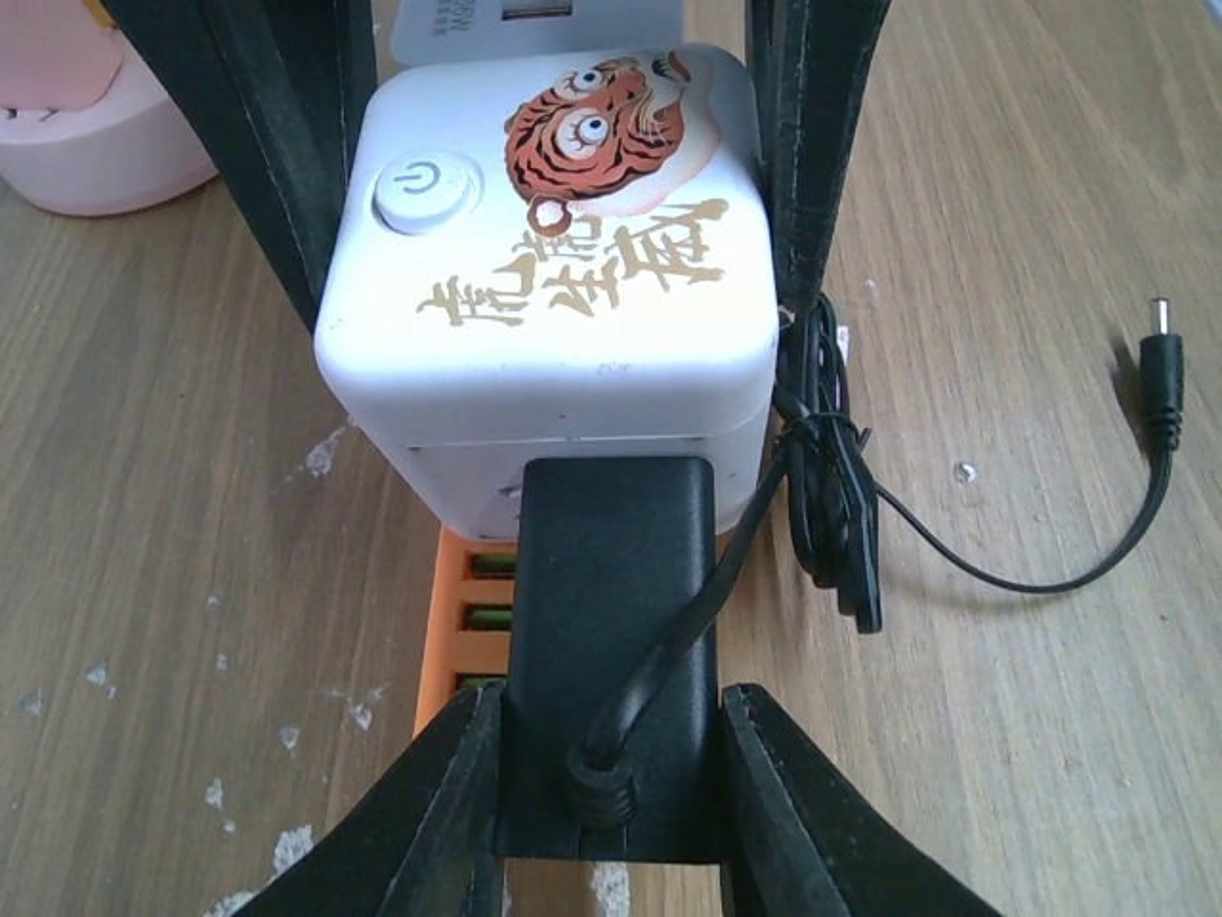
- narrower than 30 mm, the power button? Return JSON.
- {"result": true}
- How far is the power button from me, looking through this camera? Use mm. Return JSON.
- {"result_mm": 95}
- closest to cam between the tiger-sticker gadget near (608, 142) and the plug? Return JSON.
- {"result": "tiger-sticker gadget"}
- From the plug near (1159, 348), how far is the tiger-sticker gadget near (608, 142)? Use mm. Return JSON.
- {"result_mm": 148}
